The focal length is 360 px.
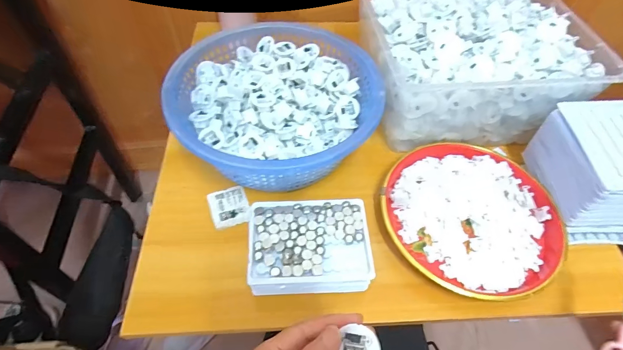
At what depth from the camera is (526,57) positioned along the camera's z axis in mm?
466

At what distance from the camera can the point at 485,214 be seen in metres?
0.47

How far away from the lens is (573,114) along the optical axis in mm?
430

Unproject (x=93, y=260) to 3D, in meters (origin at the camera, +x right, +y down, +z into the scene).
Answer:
(-0.408, 0.159, 0.670)

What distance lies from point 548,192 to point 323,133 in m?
0.30

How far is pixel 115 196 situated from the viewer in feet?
3.47

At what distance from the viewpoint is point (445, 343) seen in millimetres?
838

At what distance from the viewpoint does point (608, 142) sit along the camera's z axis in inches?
16.31

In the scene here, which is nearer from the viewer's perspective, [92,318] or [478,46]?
[478,46]

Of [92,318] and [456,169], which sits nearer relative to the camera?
[456,169]

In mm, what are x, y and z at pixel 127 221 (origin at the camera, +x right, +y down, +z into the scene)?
(-374, 94, 729)

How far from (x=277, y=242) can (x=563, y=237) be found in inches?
13.58

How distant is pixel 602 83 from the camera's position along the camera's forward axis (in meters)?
0.45

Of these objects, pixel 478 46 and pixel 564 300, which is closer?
pixel 564 300

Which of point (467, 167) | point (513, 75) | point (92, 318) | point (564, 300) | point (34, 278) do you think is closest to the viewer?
point (564, 300)

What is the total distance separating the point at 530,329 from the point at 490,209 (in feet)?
2.14

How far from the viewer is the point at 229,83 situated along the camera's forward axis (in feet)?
1.65

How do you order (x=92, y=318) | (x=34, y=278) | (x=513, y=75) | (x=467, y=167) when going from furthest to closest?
(x=92, y=318), (x=34, y=278), (x=467, y=167), (x=513, y=75)

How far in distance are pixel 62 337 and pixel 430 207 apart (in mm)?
684

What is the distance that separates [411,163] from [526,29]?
0.24 meters

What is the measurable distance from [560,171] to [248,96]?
41.2 cm

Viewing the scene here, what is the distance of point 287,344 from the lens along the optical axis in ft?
0.84

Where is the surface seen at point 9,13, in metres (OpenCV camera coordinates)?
(-0.493, -0.264, 0.584)
